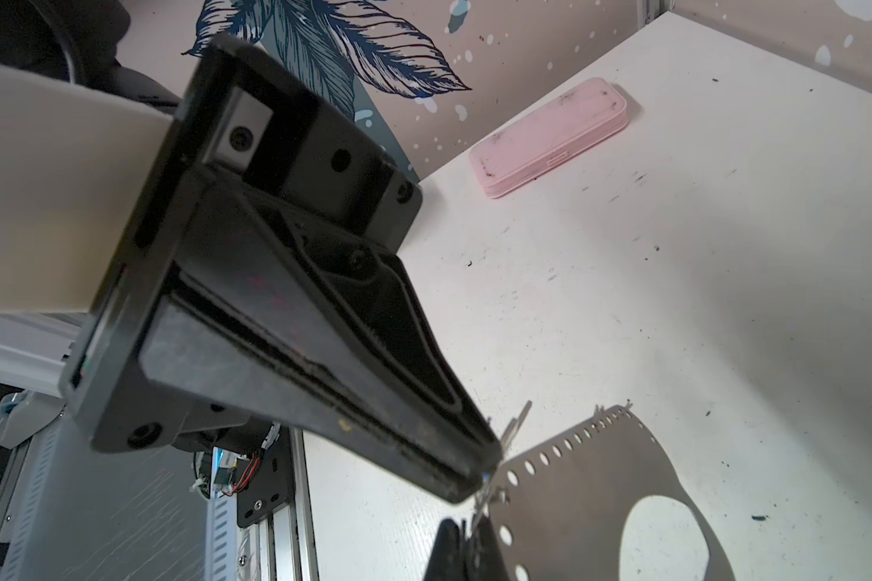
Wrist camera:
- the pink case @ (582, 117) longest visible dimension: 20.3 centimetres
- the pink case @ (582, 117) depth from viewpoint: 50.9 centimetres
